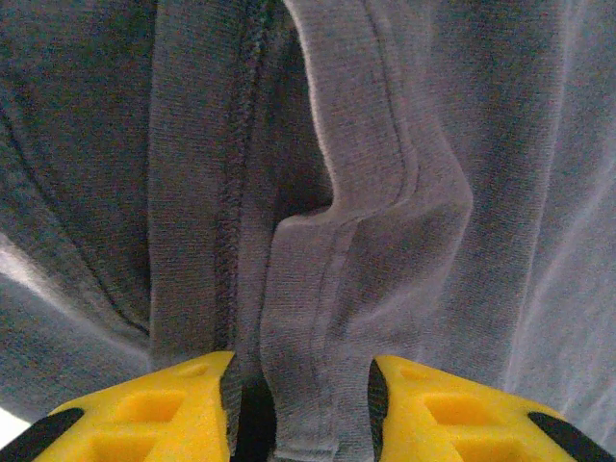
Of the t-shirt at pixel (318,318) and the spot at pixel (131,117), the more distant from the viewpoint is the t-shirt at pixel (318,318).
The distance from the camera to the spot at pixel (278,99) is 9 centimeters.
The spot at pixel (336,106) lies at roughly 8 centimeters from the camera.
Between the spot at pixel (93,209) and the spot at pixel (526,197), the nearer to the camera turns out to be the spot at pixel (93,209).
Between the spot at pixel (235,88) and the t-shirt at pixel (318,318), the distance is 6 centimeters.
